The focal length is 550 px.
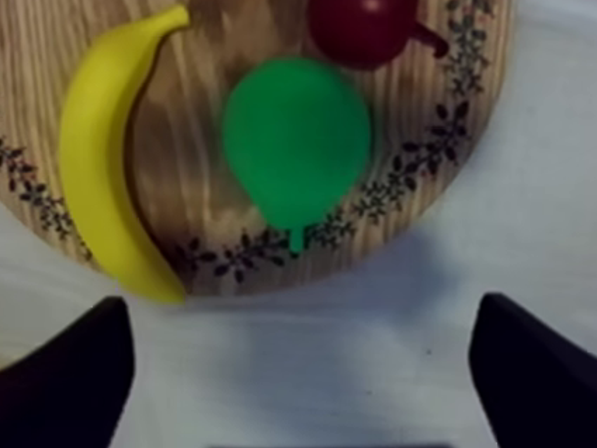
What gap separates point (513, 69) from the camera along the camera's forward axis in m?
0.267

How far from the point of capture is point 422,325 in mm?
328

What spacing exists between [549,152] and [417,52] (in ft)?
0.315

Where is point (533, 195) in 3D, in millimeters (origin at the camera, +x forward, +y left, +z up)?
(292, -135, 16)

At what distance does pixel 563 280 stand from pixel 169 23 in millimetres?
275

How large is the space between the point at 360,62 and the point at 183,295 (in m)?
0.159

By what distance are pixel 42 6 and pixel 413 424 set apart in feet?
1.185

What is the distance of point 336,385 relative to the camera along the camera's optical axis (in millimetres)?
350

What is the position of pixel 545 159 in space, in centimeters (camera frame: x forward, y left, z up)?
(28.4, -14.0, 3.6)

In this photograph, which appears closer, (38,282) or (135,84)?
(135,84)

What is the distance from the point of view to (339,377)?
0.347 m

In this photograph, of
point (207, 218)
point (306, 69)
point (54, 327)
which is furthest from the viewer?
point (54, 327)

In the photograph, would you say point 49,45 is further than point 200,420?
No

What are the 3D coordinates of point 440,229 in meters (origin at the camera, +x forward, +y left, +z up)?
(0.305, -0.081, -0.003)

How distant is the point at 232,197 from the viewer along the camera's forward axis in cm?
30.3

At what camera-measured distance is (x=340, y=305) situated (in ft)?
1.074

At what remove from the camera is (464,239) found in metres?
0.305

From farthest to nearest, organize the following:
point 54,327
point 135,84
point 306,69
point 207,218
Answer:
1. point 54,327
2. point 207,218
3. point 135,84
4. point 306,69

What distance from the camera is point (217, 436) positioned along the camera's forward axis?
0.376m

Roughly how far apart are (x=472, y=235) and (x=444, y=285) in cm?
3.6

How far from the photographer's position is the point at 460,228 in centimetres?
30.3

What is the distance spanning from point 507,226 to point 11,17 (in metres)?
0.315
